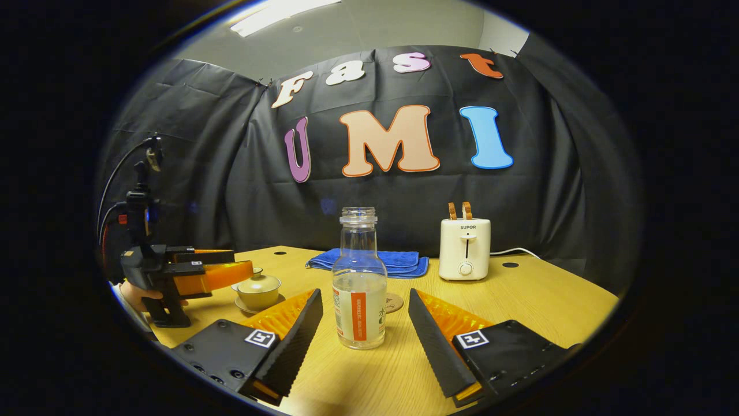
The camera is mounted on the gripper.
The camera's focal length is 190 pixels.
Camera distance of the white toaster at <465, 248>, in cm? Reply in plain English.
The white toaster at <465, 248> lies at roughly 39.2 centimeters from the camera.
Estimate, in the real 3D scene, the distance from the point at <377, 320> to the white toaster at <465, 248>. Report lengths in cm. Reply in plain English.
The white toaster at <465, 248> lies at a distance from the point at <377, 320> of about 31.4 centimeters.
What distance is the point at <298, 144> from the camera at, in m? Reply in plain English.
Looking through the camera, the point at <298, 144> is about 0.820 meters away.
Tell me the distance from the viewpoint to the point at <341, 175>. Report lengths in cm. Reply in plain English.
Looking through the camera, the point at <341, 175> is about 76.2 centimeters away.
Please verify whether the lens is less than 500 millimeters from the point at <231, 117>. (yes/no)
no
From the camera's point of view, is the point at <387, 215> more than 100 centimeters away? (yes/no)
no
